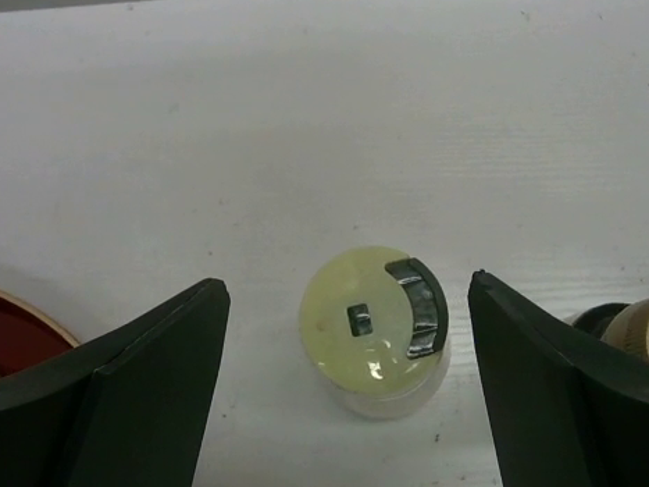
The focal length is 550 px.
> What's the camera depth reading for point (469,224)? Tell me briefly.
Roughly 0.284 m.
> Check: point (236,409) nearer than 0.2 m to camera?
no
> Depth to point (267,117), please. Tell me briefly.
About 0.317 m from the camera.
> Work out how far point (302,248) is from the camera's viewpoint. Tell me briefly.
0.292 m.
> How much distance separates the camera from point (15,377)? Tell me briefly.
Point (15,377) sits about 0.088 m away.
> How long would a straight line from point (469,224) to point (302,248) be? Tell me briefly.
About 0.089 m.
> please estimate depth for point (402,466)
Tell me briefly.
It's 0.256 m away.
